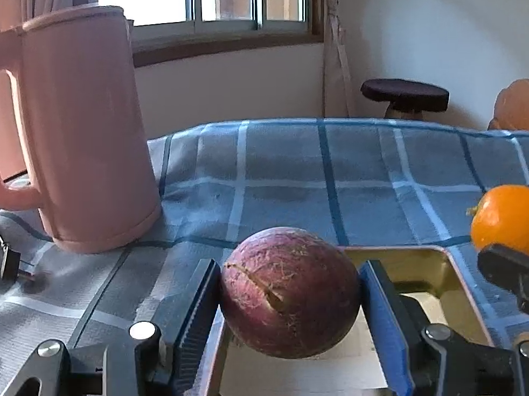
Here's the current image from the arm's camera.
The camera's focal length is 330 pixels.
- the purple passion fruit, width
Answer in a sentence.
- The purple passion fruit is approximately 4.5 centimetres in width.
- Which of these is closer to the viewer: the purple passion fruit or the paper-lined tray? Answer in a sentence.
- Of the purple passion fruit and the paper-lined tray, the lower depth value goes to the purple passion fruit.
